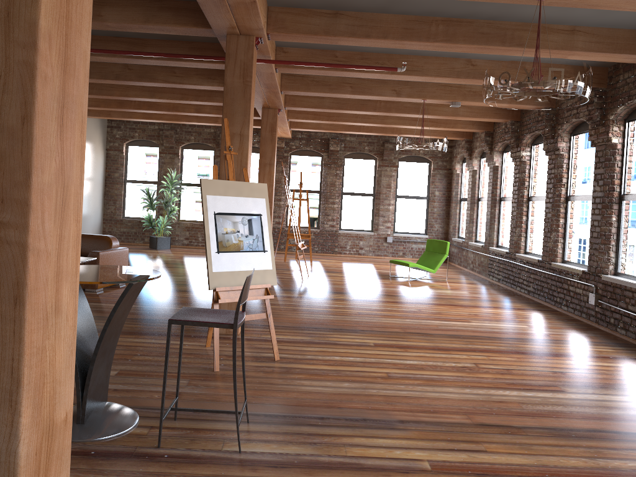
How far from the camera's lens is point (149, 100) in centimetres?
1015

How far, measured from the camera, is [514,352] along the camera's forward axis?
18.4 ft

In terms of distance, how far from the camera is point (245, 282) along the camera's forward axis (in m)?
3.05

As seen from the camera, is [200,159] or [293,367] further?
[200,159]

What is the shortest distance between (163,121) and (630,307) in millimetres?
10356

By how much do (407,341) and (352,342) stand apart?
2.01 feet

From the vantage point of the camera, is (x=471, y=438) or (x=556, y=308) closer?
(x=471, y=438)

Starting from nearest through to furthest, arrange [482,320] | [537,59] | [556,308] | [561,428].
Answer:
[561,428]
[537,59]
[482,320]
[556,308]

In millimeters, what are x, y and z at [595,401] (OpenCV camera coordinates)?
(2143, 1457, 4253)

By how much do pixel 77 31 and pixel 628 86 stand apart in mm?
6946

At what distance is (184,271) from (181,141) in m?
5.62

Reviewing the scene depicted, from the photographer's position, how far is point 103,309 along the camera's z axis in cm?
654

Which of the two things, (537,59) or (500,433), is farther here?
(537,59)

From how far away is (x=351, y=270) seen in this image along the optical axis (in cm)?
1181

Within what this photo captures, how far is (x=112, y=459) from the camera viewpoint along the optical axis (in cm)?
290

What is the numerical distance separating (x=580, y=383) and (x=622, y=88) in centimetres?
398

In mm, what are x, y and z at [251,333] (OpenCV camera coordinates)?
(-700, 1267, 5770)

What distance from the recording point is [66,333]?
1.48 m

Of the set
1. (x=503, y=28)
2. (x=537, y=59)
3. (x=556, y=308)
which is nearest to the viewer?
(x=537, y=59)

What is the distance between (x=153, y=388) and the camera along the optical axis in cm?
399

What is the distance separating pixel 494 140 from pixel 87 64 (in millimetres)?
10950

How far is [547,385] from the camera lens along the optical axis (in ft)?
15.1

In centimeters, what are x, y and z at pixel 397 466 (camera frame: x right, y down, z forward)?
(44, 138, 301)
